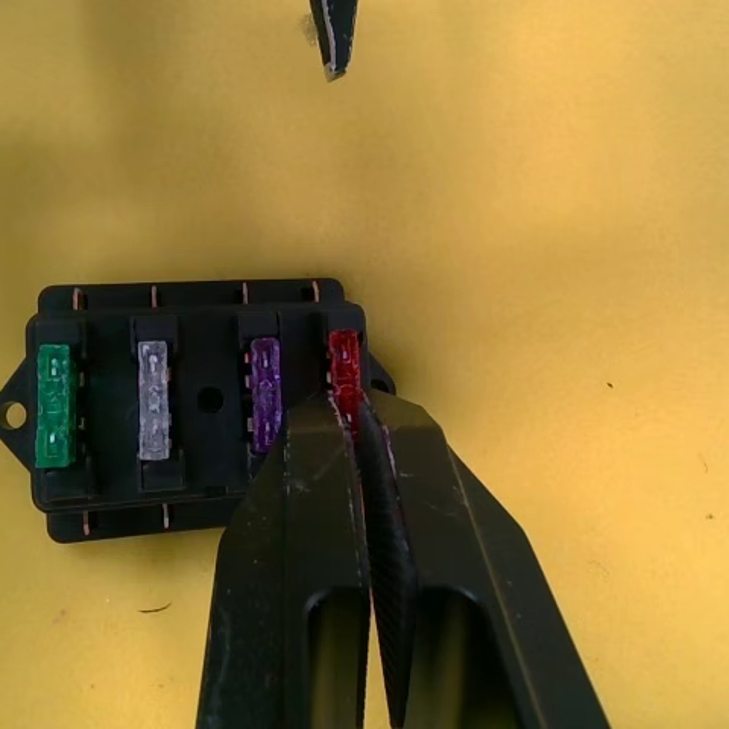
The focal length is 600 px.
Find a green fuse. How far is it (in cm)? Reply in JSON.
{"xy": [56, 368], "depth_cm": 10.9}
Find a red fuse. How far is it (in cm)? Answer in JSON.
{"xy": [343, 340], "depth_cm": 11.0}
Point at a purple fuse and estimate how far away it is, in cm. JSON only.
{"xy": [266, 350], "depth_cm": 11.6}
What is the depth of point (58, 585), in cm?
12.2
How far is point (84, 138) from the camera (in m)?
0.138
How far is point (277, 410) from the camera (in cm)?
11.4
